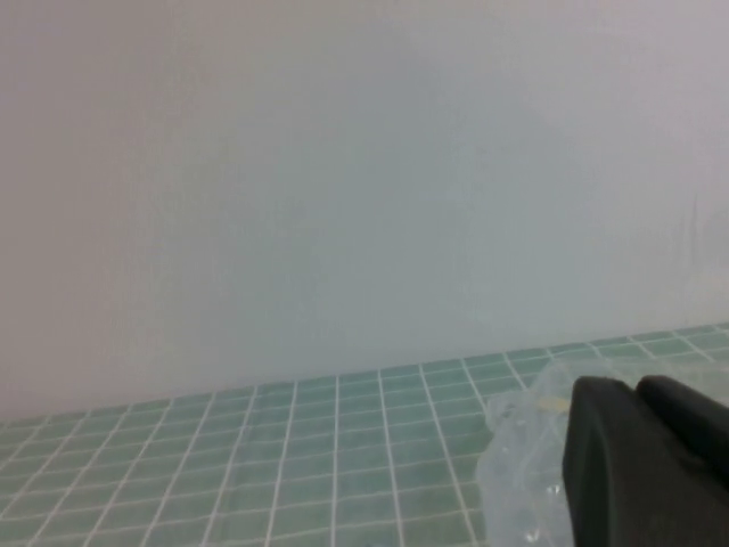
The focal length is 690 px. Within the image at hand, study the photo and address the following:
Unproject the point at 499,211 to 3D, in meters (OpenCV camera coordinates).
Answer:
(0.130, -0.067, 0.678)

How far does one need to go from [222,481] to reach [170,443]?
108 millimetres

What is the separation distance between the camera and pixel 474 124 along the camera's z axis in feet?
2.13

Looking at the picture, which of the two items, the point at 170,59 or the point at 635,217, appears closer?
the point at 170,59

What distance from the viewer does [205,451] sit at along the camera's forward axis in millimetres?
627

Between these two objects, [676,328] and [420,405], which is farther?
[676,328]

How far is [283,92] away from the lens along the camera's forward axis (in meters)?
0.63

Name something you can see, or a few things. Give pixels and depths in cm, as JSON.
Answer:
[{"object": "egg box", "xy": [518, 467], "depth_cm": 51.5}]

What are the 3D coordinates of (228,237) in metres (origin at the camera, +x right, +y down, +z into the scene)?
(-0.136, -0.042, 0.679)

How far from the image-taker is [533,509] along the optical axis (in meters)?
0.46

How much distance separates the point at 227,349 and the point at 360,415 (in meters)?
0.17

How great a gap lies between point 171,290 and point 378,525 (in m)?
0.34

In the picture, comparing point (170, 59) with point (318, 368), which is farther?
point (318, 368)

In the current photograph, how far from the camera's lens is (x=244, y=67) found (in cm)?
62.5

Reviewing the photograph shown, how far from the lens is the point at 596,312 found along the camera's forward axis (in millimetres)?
719

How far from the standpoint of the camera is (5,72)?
2.052ft

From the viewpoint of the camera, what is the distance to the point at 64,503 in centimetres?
57.5

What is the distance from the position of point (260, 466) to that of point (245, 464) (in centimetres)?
1.6
